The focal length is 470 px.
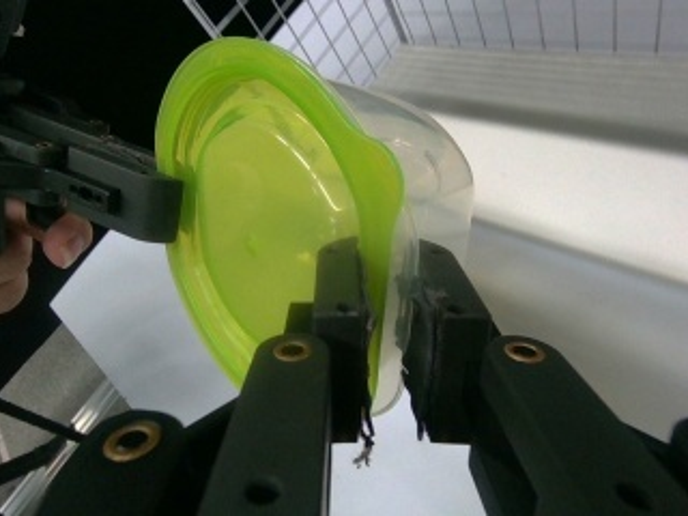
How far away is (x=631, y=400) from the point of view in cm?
23.1

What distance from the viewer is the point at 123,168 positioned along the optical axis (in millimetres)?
150

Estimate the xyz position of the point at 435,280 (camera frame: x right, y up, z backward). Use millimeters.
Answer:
(17, -4, -88)

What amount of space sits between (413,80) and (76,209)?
0.321m

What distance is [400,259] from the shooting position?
94mm

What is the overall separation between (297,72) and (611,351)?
8.95 inches

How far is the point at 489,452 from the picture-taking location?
7.3 centimetres

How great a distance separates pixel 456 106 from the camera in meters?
0.365

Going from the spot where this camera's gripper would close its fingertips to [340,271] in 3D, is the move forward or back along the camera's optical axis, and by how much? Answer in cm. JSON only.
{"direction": "back", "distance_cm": 2.3}

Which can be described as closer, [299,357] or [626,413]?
[299,357]

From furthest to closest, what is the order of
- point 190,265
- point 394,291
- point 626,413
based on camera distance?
point 626,413, point 190,265, point 394,291

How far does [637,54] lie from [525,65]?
72 mm

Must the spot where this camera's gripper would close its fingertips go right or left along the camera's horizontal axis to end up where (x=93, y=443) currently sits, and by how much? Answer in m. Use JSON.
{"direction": "left", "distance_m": 0.037}

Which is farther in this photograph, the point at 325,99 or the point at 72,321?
the point at 72,321

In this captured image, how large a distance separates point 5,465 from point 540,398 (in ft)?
4.954

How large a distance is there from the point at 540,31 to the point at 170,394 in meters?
0.417

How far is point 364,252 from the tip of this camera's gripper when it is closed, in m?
0.019

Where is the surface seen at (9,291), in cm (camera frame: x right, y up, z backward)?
(-15.0, -1.5, -20.4)

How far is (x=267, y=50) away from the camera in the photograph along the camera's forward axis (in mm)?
108

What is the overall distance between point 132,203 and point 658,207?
26.5 cm

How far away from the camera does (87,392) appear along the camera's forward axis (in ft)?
4.369

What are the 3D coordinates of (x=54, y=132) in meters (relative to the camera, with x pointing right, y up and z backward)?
(-0.112, 0.049, -0.177)

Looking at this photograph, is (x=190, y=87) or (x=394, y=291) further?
(x=190, y=87)

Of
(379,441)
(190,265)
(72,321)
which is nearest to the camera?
(190,265)

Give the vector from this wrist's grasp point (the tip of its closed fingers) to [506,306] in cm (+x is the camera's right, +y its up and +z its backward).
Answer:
(9.1, -2.1, -17.1)

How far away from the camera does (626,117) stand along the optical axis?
0.967 ft

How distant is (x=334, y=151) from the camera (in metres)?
0.098
